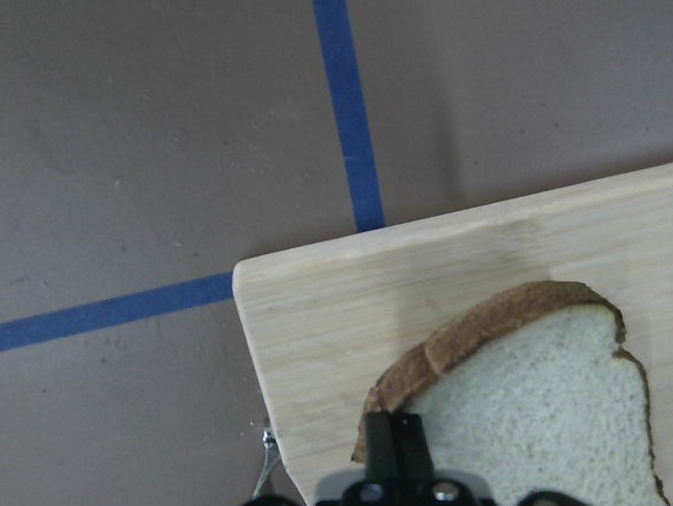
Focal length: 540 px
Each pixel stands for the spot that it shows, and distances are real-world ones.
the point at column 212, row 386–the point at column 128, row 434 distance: 1.4 in
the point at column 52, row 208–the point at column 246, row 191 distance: 2.3 in
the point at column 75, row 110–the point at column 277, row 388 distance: 4.2 in
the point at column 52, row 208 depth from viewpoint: 6.7 in
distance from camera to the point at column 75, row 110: 6.3 in
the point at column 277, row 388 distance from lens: 7.3 in
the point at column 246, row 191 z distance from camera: 6.9 in
